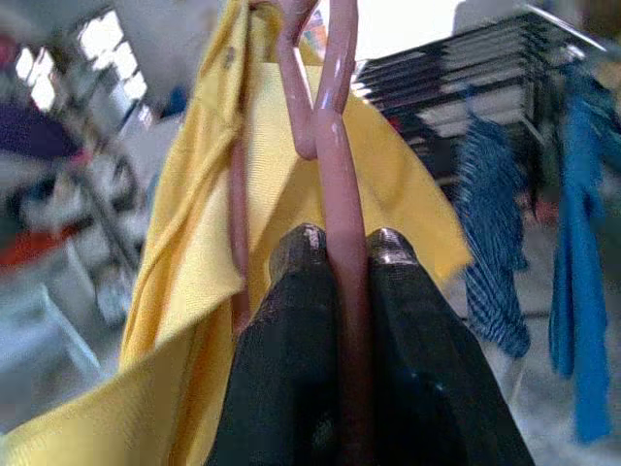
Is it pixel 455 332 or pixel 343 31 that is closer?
pixel 455 332

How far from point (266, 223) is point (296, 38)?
6.4cm

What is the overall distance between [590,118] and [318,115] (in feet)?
2.385

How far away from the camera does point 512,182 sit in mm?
730

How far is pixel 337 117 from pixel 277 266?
0.142ft

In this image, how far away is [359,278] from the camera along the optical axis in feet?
0.255

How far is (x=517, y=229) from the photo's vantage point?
2.490 ft

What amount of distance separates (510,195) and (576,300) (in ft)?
0.693

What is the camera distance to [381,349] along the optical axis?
66mm

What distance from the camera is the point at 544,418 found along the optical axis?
89.4 centimetres

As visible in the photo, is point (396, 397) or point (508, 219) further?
point (508, 219)

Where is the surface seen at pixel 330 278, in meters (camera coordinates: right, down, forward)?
(0.003, 0.010, 0.072)

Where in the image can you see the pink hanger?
(330, 135)

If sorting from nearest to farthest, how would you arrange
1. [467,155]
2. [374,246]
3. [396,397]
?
1. [396,397]
2. [374,246]
3. [467,155]

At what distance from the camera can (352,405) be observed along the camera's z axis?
0.067m

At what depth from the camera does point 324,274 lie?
7.2 centimetres

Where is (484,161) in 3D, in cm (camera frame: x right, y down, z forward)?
(30.0, -11.1, 69.0)

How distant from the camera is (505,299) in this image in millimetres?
750
